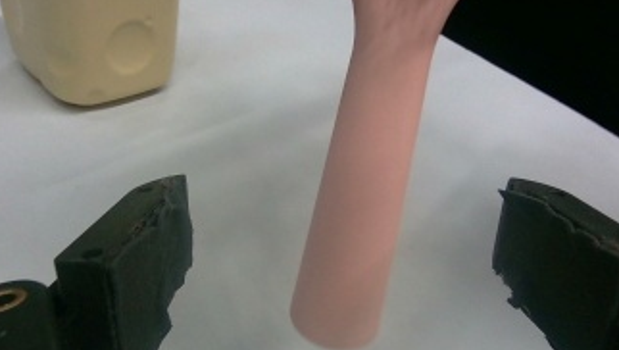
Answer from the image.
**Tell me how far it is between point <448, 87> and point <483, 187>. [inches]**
5.9 in

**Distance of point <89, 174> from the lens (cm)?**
22.7 cm

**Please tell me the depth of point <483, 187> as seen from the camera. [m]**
0.321 m

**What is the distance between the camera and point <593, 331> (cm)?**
7.1 cm

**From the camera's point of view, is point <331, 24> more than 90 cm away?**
nope

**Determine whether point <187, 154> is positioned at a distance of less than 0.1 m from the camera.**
nope

